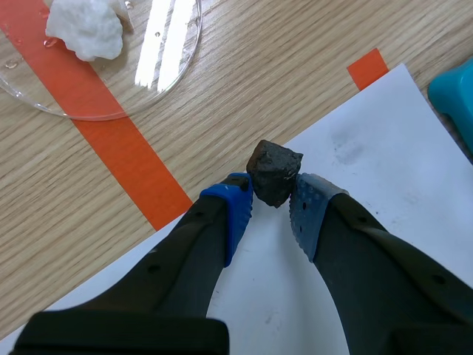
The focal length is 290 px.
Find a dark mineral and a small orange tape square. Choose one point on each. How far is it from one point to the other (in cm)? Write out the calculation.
Dark mineral: at (273, 172), depth ≈ 13.2 cm
Small orange tape square: at (367, 68), depth ≈ 14.0 cm
Difference in the image plane ≈ 6.9 cm
Depth difference = 14.0 − 13.2 = 0.8 cm
Total distance = √(difference in the image plane² + depth difference²) = √(6.9² + 0.8²) = 6.9 cm
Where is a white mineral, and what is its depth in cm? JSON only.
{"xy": [86, 28], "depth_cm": 10.8}
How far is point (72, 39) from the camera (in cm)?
10.9
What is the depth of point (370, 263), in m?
0.090
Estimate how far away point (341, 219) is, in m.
0.104
